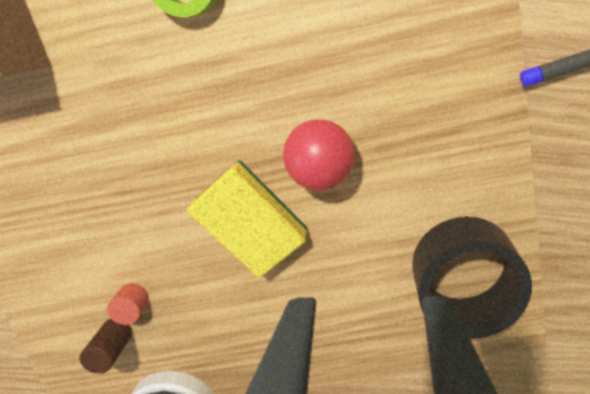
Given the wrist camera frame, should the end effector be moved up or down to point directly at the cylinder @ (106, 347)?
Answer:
down
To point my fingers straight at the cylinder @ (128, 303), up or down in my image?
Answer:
down
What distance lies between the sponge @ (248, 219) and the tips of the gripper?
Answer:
roughly 30.0 cm
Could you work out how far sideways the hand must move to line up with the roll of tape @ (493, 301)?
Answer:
right: 11.9 cm
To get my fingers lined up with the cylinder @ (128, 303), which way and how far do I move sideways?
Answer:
left: 21.0 cm
